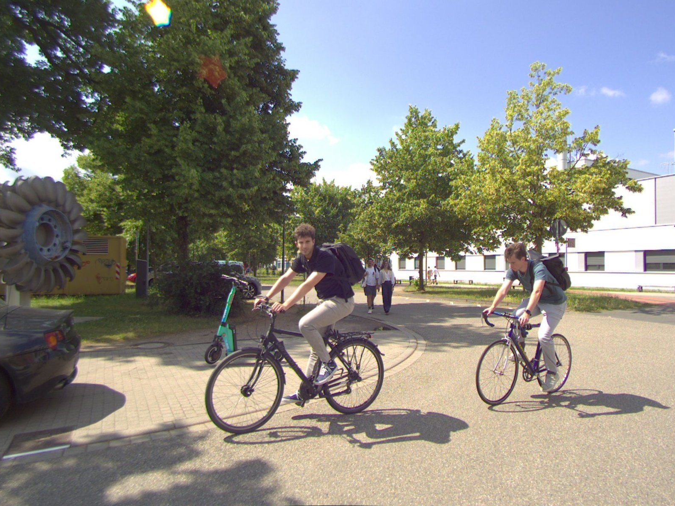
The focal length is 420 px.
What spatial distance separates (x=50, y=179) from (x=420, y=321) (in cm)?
930

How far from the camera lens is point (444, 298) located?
17.4 m

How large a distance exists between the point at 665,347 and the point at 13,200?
41.0 ft

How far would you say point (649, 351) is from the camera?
701 centimetres

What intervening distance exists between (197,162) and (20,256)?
4.35 metres

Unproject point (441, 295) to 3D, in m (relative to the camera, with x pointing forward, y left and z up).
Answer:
(18.43, -4.60, -1.83)

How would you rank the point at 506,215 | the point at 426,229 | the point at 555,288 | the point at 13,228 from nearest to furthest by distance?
the point at 555,288, the point at 13,228, the point at 506,215, the point at 426,229

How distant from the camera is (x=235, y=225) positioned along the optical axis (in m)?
10.6

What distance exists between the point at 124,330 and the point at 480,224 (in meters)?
13.2

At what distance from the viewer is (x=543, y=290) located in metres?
4.50

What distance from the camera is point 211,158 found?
11.2m

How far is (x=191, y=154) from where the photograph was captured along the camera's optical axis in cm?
1050

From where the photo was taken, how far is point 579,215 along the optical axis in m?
16.2

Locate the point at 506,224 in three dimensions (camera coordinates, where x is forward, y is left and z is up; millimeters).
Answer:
(16868, -6850, 1100)

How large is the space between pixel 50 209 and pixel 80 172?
23893mm

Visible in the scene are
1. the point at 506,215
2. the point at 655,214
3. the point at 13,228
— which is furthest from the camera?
the point at 655,214

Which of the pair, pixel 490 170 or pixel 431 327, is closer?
pixel 431 327

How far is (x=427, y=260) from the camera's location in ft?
165

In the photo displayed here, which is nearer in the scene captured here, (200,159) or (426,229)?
(200,159)

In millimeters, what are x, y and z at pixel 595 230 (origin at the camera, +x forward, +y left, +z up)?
(32917, -20350, 1751)

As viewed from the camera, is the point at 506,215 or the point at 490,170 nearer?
the point at 490,170

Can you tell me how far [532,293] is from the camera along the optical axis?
4.97m

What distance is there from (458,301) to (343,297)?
1302cm
